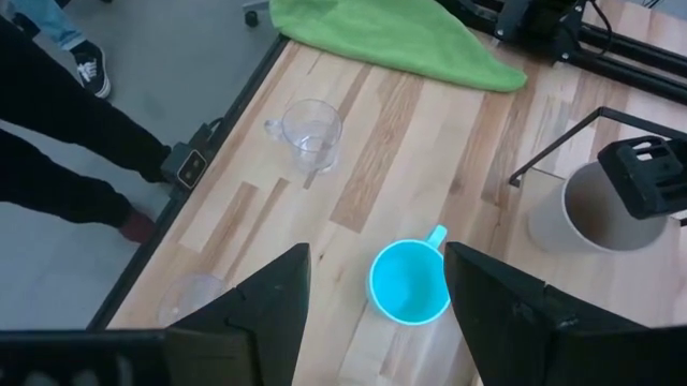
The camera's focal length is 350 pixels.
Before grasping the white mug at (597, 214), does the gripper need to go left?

Nope.

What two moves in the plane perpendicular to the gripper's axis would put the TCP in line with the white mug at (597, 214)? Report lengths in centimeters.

Right 25.8 cm and down 9.4 cm.

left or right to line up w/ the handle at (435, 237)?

Right.

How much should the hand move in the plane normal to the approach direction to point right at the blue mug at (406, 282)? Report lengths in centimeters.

Right 6.6 cm and down 19.9 cm.

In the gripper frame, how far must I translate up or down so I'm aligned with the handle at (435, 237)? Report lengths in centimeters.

Down 12.4 cm.

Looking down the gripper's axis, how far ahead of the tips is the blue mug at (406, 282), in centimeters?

Roughly 27.2 cm.

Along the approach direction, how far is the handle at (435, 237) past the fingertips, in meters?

Roughly 0.248 m.

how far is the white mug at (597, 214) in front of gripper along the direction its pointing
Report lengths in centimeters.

Roughly 24.2 cm.

